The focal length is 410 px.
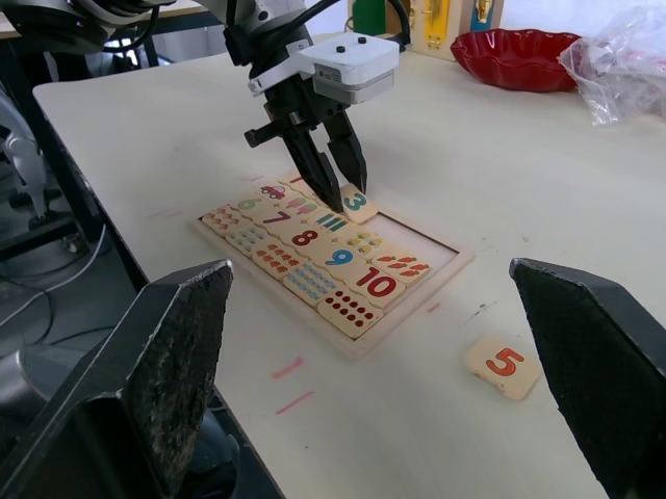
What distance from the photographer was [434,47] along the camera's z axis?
0.721 metres

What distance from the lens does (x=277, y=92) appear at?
28.0cm

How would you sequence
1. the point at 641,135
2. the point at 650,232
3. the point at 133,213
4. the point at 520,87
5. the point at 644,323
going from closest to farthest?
the point at 644,323 → the point at 650,232 → the point at 133,213 → the point at 641,135 → the point at 520,87

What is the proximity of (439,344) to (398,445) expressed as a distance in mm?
67

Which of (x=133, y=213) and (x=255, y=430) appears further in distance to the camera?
(x=133, y=213)

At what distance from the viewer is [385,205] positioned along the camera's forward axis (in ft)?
1.159

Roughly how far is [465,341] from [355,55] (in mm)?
180

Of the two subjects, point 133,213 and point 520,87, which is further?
point 520,87

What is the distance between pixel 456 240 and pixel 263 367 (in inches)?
6.92

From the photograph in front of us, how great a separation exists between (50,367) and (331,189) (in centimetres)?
31.1

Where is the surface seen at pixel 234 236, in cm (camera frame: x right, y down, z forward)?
(-7.6, -0.9, 32.0)

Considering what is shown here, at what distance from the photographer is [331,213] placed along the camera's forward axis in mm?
338

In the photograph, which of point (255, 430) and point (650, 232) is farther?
point (650, 232)

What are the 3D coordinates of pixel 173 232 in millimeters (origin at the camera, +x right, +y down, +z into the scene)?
(-131, -13, 335)

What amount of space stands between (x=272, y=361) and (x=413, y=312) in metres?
0.093

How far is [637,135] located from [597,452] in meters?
0.512

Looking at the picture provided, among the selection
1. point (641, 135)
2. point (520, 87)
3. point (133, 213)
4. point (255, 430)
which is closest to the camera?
point (255, 430)

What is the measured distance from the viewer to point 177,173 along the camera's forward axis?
1.370ft

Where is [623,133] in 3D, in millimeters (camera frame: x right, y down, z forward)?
(338, -132, 452)

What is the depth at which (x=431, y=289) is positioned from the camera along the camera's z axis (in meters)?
0.271

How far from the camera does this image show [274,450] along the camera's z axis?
192 mm

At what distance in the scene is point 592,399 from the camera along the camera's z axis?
7.2 cm

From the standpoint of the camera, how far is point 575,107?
51.7cm
